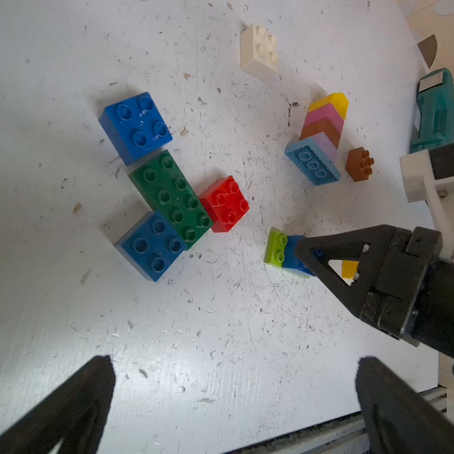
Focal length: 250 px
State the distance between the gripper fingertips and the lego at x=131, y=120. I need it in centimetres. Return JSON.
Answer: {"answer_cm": 14.3}
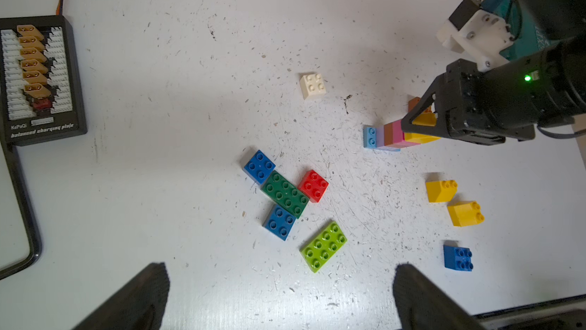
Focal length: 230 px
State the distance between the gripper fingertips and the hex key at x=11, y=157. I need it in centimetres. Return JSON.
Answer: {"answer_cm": 34.1}
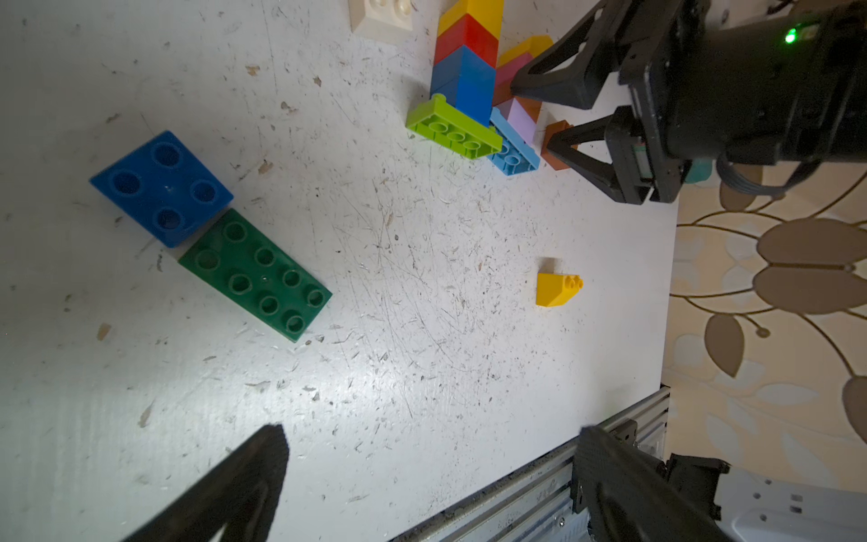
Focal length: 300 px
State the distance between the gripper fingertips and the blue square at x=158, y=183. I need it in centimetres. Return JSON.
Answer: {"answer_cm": 13.7}
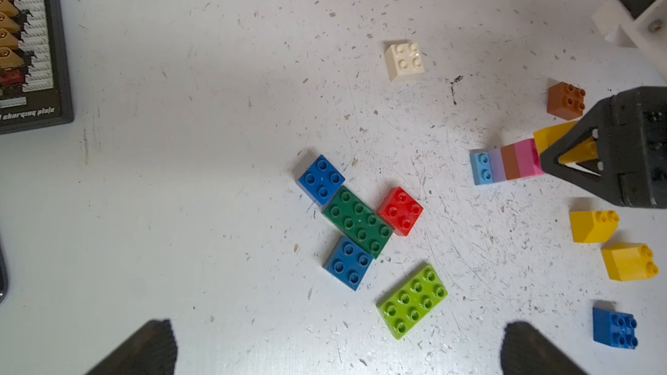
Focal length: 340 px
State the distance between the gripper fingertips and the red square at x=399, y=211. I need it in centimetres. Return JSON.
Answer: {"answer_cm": 22.9}
